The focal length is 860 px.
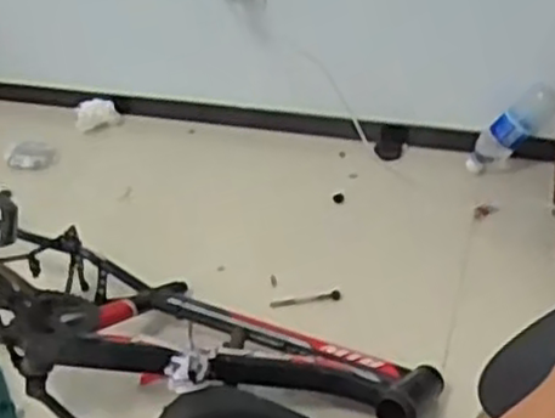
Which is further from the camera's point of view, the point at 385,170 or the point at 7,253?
the point at 385,170

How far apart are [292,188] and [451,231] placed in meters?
0.306

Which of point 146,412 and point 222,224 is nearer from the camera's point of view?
point 146,412

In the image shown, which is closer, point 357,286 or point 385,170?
point 357,286

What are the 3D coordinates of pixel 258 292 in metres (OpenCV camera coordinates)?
(-0.032, 0.139, 1.431)

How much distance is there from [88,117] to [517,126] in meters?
0.871

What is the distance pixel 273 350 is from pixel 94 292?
0.353 meters

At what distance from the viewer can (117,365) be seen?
118.8cm

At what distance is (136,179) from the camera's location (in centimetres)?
166.1

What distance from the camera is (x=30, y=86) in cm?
190.2

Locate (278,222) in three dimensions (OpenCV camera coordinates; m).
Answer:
(0.002, 0.025, 1.552)

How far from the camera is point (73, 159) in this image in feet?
5.597

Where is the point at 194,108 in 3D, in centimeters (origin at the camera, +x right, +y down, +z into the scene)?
(-17.0, -20.7, 176.4)

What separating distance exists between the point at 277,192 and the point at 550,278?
0.510 m

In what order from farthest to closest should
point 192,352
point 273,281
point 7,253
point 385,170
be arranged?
1. point 385,170
2. point 273,281
3. point 7,253
4. point 192,352

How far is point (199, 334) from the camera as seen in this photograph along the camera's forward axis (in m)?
1.322

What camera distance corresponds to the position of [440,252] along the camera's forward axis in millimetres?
1481

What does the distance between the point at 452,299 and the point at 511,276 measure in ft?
0.352

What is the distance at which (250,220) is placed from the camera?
154.4cm

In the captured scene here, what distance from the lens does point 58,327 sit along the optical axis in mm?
1170

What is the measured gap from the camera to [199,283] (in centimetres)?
145.9

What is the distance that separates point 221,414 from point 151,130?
796mm

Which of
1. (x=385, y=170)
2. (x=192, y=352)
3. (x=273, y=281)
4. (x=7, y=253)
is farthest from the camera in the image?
(x=385, y=170)
